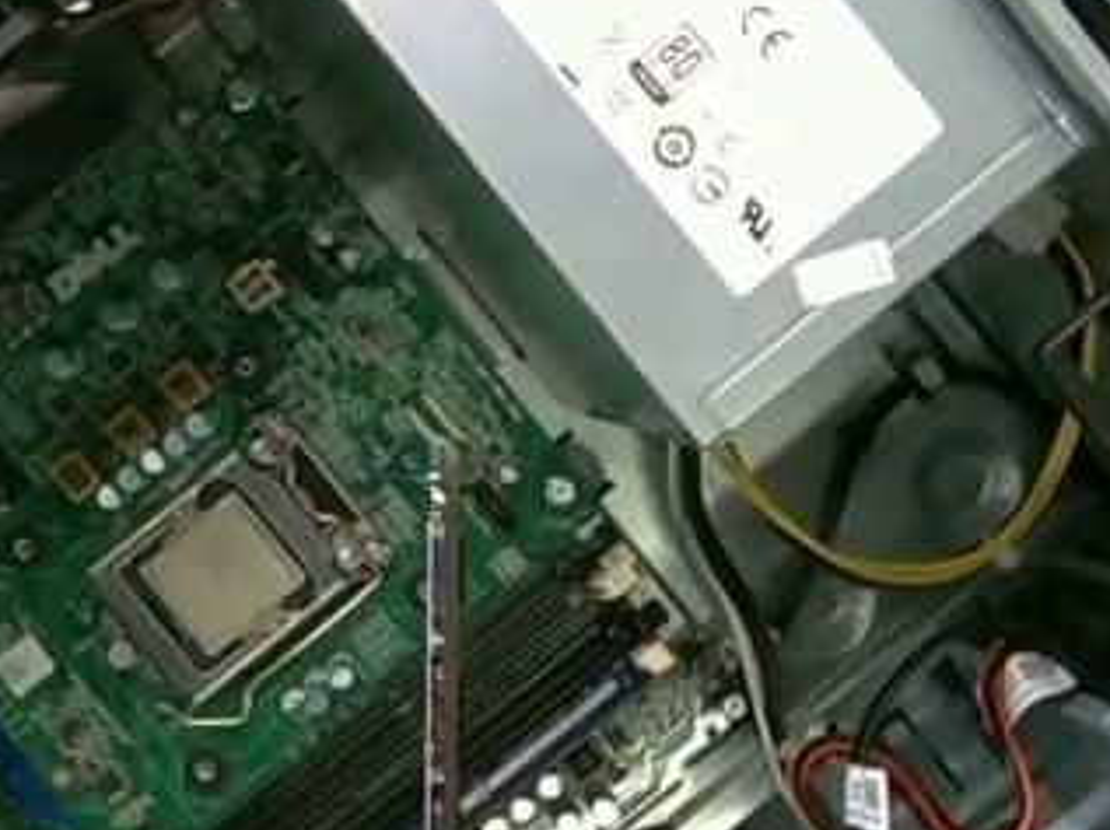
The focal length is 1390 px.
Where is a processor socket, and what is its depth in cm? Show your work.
Pixel: (264, 555)
Edge pixels: (145, 655), (338, 488)
Apparent size = √((338 − 145)² + (655 − 488)²) = 255 px
Actual size ≈ 6.5 cm
Distance from the camera = focal length × actual size / apparent size = 1390 × 6.5 / 255 = 35.4 cm
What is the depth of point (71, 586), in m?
0.361
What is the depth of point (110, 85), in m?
0.287
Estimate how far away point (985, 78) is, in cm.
21.7
